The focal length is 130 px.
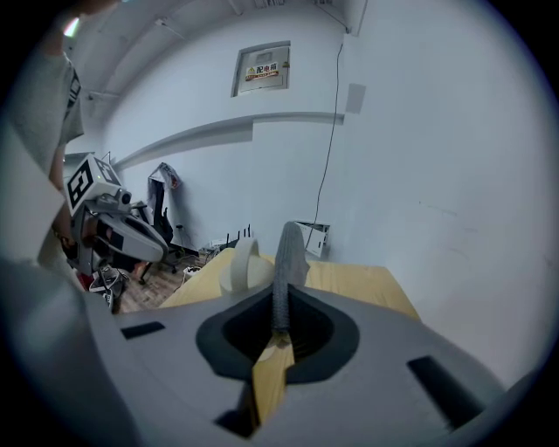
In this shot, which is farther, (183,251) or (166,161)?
(183,251)

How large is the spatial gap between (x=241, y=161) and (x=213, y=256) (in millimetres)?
882

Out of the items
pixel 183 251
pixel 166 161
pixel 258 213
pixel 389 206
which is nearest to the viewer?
pixel 389 206

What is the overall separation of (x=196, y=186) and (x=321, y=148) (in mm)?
1274

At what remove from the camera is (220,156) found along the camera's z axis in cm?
110.5

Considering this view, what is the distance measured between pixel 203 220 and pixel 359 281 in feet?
4.921

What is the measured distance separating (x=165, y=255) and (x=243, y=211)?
3.575 ft

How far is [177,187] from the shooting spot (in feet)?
4.324

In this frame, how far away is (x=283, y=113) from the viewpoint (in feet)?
2.531

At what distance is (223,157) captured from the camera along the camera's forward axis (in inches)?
43.36

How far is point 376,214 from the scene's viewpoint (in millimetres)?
515

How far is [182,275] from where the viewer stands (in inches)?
46.58

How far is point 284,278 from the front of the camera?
0.098 metres

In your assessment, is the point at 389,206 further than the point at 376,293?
Yes

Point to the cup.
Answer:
(239, 263)

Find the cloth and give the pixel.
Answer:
(286,252)

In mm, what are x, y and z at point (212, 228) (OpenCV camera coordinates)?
(-742, 97, 1353)

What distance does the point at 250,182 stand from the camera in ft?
3.477

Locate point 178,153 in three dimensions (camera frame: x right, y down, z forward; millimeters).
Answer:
(-1163, -759, 1194)
